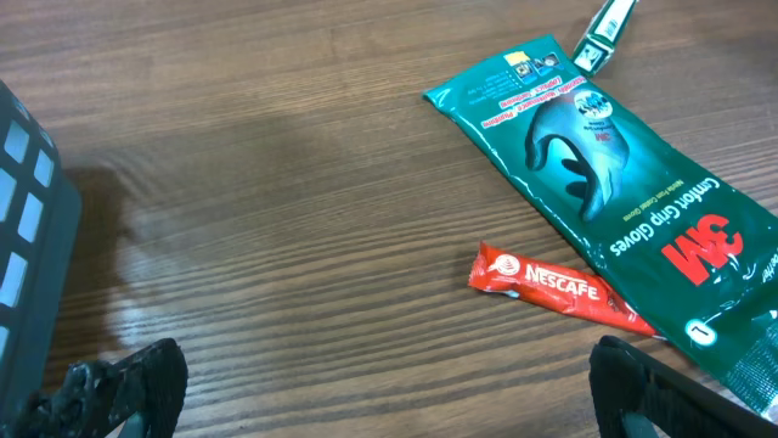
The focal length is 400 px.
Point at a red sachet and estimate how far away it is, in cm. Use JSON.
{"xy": [574, 292], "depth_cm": 24.4}
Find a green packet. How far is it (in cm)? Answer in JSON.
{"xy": [669, 231], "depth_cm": 26.3}
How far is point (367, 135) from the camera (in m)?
0.312
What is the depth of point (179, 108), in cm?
32.2
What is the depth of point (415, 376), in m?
0.226
